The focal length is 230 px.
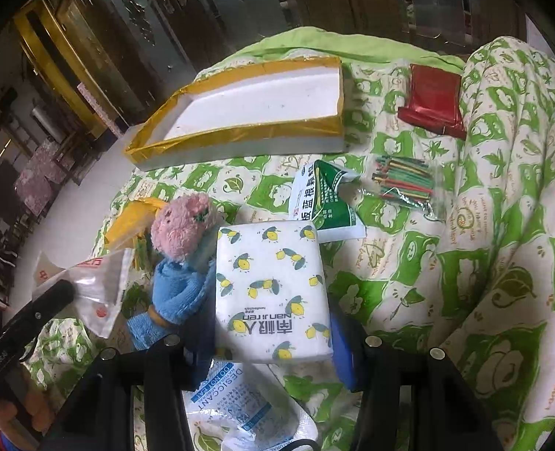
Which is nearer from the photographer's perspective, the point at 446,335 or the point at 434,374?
the point at 434,374

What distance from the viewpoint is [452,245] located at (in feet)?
0.338

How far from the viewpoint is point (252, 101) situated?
30.2cm

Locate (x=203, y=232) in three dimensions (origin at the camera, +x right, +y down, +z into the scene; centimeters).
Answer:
(-5.5, 0.5, 16.3)

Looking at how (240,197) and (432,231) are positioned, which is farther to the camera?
(240,197)

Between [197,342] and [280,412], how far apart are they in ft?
0.276

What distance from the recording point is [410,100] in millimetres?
205

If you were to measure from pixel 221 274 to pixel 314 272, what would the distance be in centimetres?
4.6

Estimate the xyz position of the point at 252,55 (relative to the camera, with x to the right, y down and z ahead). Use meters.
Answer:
(-0.043, -0.319, 0.334)

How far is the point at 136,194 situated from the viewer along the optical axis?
0.270 metres

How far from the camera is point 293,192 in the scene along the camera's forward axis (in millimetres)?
196

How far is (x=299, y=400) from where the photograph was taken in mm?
112

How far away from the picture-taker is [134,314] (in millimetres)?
178

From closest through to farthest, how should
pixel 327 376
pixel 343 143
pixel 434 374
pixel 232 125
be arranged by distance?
pixel 434 374 < pixel 327 376 < pixel 343 143 < pixel 232 125

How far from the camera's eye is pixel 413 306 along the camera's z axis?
10.5cm

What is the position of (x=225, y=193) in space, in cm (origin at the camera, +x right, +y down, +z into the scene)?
(-5.1, -3.2, 21.8)

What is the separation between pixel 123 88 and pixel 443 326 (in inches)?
102.18

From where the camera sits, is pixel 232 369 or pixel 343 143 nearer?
pixel 232 369

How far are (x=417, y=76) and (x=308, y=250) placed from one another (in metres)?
0.301

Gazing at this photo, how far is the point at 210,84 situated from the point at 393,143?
1.052 feet

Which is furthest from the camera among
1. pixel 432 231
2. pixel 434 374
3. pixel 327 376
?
pixel 432 231

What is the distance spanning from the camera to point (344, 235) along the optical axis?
16.1 centimetres

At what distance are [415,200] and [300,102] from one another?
19.6 cm
